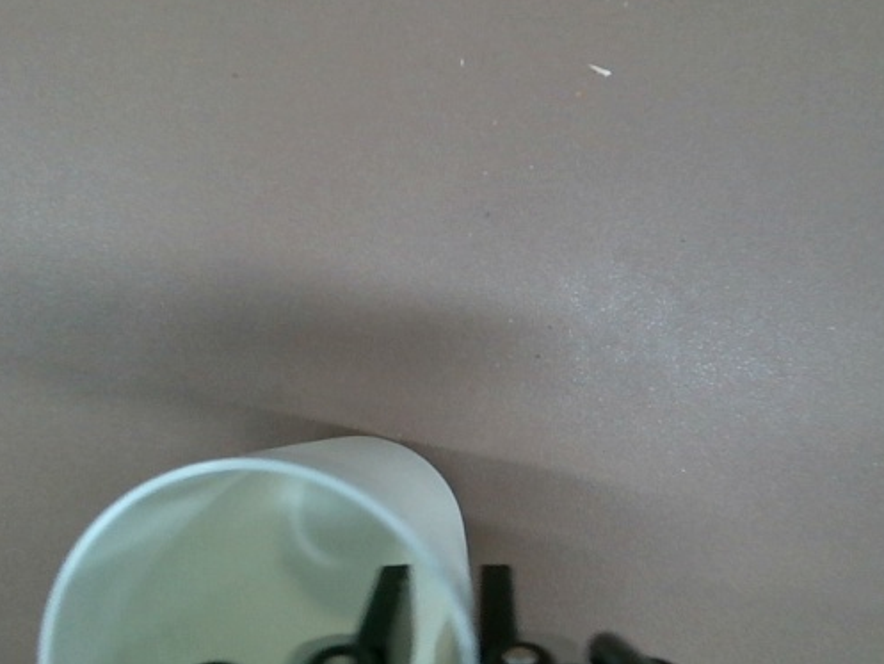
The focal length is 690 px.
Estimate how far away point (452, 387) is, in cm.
19.4
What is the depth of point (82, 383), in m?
0.195
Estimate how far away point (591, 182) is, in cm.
19.4
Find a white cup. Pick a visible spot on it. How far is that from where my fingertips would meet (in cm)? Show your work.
Where the fingertips would meet: pixel (432, 604), depth ≈ 16.4 cm
White cup: pixel (237, 559), depth ≈ 16.9 cm
Forward = object depth - fingertip depth = 16.9 - 16.4 = 0.5 cm
Right of the fingertips ≈ -4.8 cm
Down from the fingertips ≈ -0.9 cm
Distance = sqrt(forward^2 + right^2 + down^2) = sqrt(0.5^2 + (-4.8)^2 + (-0.9)^2) = 4.9 cm
